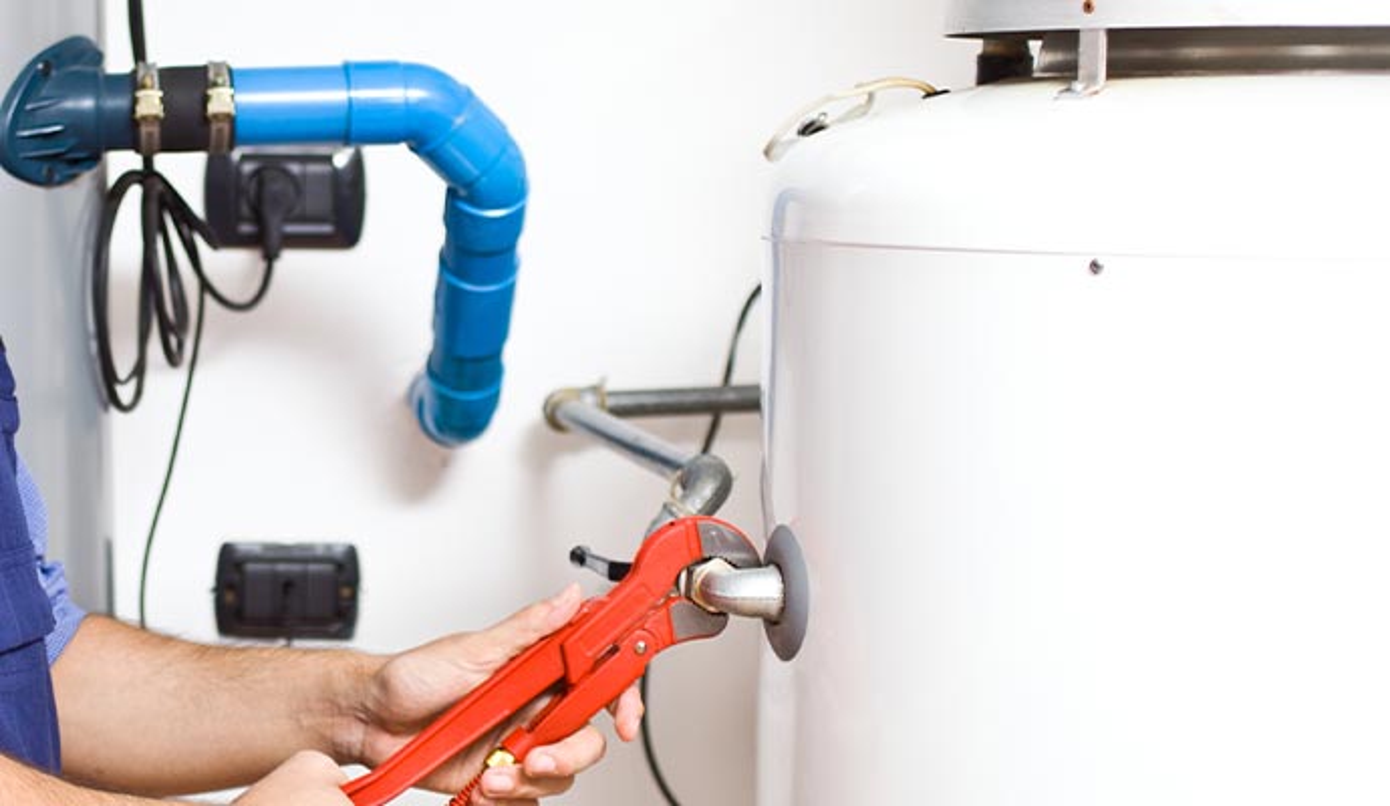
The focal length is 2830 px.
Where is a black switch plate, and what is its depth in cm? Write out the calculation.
Pixel: (313, 202)
Opposite edges: (204, 194), (365, 198)
Apparent size = √((365 - 204)² + (198 - 194)²) = 161 px
Physical size ≈ 11.7 cm
Depth = focal length · physical size / apparent size = 2830 · 11.7 / 161 = 205.7 cm
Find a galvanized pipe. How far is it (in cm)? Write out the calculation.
Pixel: (683, 496)
Opposite edges: (593, 387), (778, 617)
Apparent size = √((778 - 593)² + (617 - 387)²) = 295 px
Physical size ≈ 18.8 cm
Depth = focal length · physical size / apparent size = 2830 · 18.8 / 295 = 180.4 cm
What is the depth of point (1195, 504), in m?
1.39
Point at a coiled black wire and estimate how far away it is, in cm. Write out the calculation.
Pixel: (154, 281)
Opposite edges: (133, 410), (168, 180)
Apparent size = √((168 - 133)² + (410 - 180)²) = 233 px
Physical size ≈ 16.5 cm
Depth = focal length · physical size / apparent size = 2830 · 16.5 / 233 = 200.4 cm
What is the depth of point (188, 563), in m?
2.12
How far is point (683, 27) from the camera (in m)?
2.08
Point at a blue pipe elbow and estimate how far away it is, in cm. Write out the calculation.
Pixel: (464, 212)
Opposite edges: (347, 63), (500, 393)
Apparent size = √((500 - 347)² + (393 - 63)²) = 364 px
Physical size ≈ 24.4 cm
Depth = focal length · physical size / apparent size = 2830 · 24.4 / 364 = 189.7 cm
